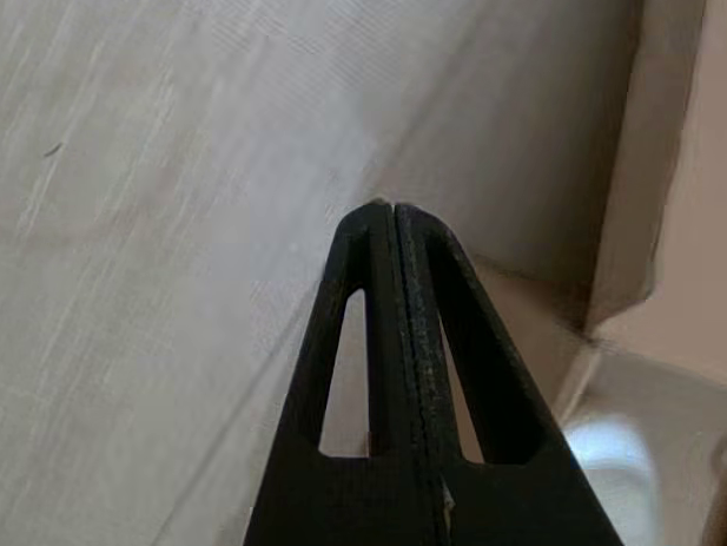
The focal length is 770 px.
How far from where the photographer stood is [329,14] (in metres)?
0.295

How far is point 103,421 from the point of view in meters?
0.316

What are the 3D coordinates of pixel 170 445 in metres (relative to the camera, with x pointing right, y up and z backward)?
(-0.084, -0.074, -0.326)

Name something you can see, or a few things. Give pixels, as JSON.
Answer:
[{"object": "lid hinge", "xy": [608, 298]}]

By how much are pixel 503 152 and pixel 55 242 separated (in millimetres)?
187

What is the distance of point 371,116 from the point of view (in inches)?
12.16

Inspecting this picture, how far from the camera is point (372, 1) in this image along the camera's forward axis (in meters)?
0.297

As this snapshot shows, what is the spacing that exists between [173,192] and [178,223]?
1.2cm

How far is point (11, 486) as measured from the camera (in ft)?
1.029

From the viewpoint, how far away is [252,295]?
1.039ft

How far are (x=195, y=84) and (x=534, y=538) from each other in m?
0.250

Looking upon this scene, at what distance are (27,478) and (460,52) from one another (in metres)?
0.253

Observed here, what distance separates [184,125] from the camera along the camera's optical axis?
293 millimetres

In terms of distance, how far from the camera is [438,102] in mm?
314

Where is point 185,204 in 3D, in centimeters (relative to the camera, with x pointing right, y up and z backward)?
(-7.2, 2.7, -30.1)
